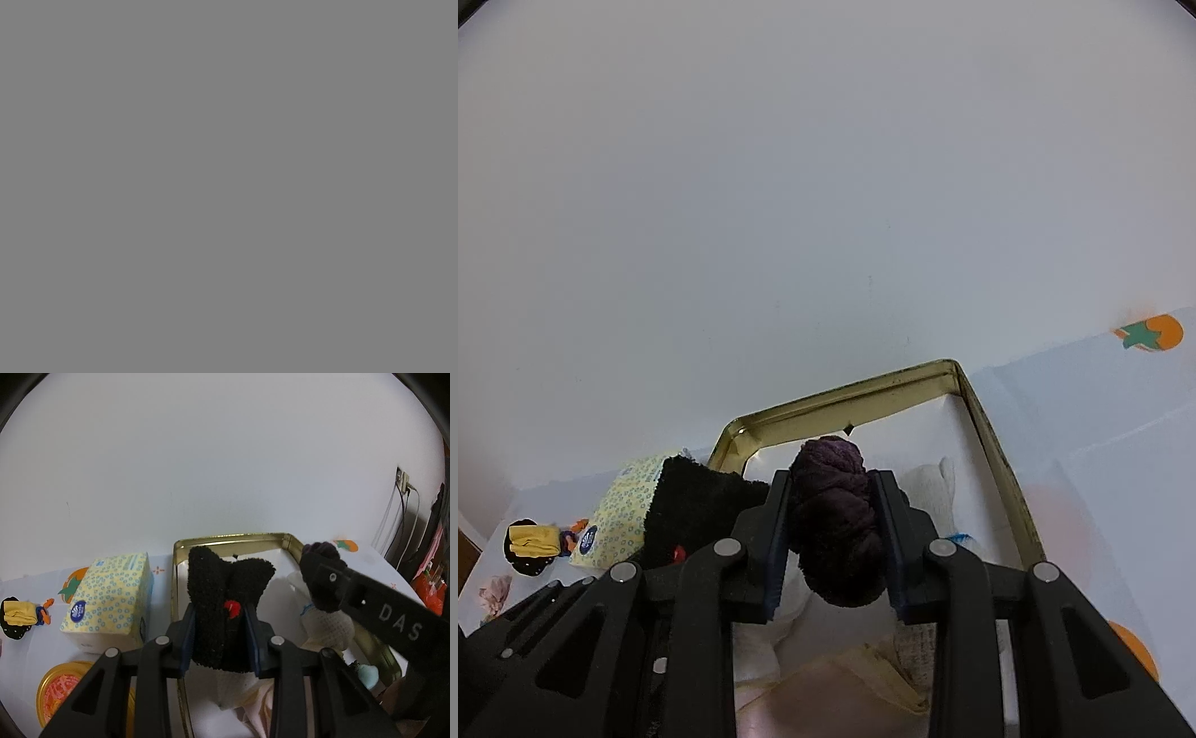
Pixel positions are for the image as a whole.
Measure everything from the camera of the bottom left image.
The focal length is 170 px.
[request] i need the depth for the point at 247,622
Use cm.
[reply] Approx. 9.5 cm.
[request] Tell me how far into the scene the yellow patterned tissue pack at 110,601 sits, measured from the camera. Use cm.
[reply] Approx. 14.1 cm.
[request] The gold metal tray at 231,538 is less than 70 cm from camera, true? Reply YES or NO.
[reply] YES.
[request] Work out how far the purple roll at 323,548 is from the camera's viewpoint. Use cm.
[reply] Approx. 13.4 cm.
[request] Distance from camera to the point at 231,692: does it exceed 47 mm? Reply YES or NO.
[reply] YES.
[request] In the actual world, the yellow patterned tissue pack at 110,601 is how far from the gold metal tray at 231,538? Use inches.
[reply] Approx. 7.7 in.
